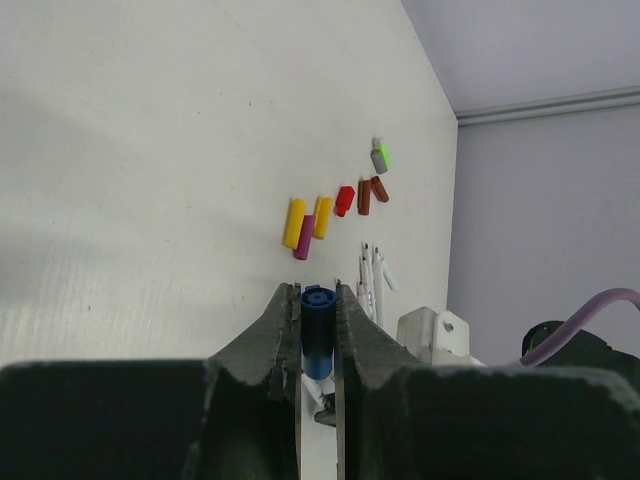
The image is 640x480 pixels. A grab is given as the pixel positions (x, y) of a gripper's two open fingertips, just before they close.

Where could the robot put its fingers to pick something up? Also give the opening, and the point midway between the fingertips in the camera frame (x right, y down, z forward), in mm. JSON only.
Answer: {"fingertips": [[331, 188], [350, 213]], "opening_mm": 47, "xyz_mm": [21, -44, 409]}

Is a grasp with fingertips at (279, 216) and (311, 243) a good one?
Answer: Yes

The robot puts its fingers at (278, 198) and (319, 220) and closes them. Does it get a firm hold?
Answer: No

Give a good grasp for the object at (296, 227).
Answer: [[294, 274], [300, 186]]

